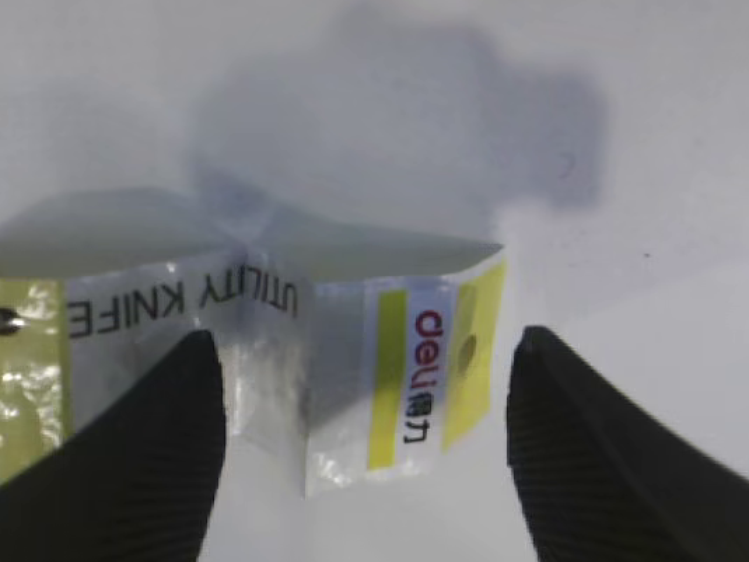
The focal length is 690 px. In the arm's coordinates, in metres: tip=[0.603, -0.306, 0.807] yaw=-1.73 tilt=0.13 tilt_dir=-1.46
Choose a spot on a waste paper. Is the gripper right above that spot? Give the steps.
Waste paper: at (339, 316)
Spot straight below the gripper: (362, 349)
Gap right in the picture ≈ -0.005 m
Gap up in the picture ≈ 0.009 m
Picture right, in the arm's axes = (cos(yaw), sin(yaw)) = (cos(-1.73), sin(-1.73)) = (-0.159, -0.987)
Picture up, in the arm's axes = (-sin(yaw), cos(yaw)) = (0.987, -0.159)
Move = gap right · picture right + gap up · picture up = -0.005 · (-0.159, -0.987) + 0.009 · (0.987, -0.159) = (0.010, 0.004) m
Target = tip + move = (0.603, -0.306) + (0.010, 0.004) = (0.613, -0.302) m
Distance to move = √(0.010² + 0.004²) = 0.011 m
Lined up (within 0.02 m)? 0.011 < 0.02, so yes
